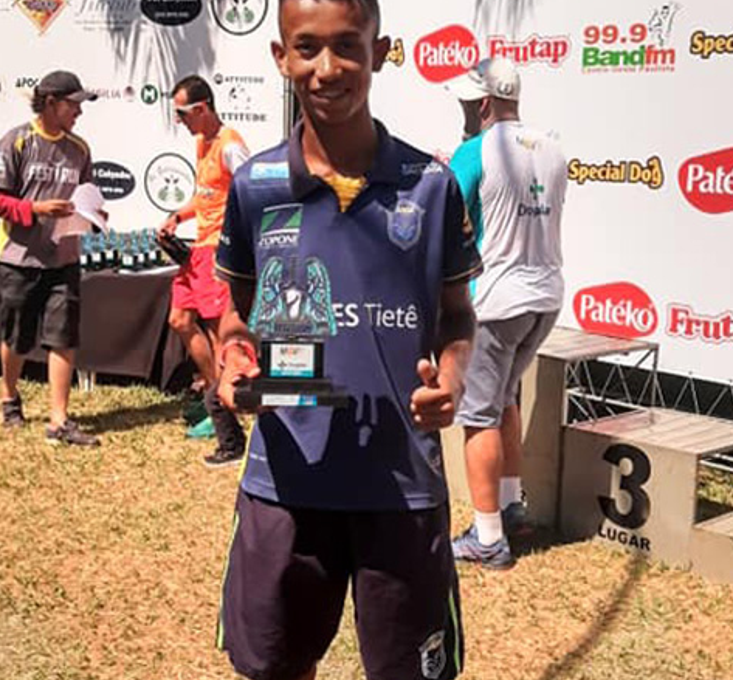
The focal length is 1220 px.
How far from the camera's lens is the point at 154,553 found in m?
5.19

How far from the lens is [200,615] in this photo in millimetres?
4537

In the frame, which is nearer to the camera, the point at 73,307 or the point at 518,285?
the point at 518,285

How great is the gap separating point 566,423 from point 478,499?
2.64ft

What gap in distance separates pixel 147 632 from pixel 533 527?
208 centimetres

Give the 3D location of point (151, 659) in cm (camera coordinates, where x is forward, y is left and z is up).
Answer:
(413, 74, -110)

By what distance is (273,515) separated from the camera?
96.7 inches

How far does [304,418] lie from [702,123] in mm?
4779

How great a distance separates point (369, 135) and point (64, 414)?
4.91m

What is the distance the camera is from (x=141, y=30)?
410 inches

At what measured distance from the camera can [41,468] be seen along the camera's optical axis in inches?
253

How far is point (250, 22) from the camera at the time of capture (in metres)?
9.92

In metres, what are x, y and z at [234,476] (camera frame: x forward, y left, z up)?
(6.39, 0.70, -0.72)

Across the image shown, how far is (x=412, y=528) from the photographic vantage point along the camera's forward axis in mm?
2436

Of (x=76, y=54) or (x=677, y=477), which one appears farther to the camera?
(x=76, y=54)

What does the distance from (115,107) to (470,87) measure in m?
6.17

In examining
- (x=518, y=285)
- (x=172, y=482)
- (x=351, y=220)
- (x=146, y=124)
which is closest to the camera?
(x=351, y=220)

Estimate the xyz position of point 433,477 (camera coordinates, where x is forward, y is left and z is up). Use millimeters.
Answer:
(2467, -136, -281)

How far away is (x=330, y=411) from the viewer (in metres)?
2.41

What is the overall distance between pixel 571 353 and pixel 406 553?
11.3 feet

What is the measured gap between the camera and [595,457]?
549cm

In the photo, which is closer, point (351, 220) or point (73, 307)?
point (351, 220)

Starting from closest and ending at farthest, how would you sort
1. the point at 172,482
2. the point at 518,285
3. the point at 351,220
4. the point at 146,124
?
the point at 351,220, the point at 518,285, the point at 172,482, the point at 146,124
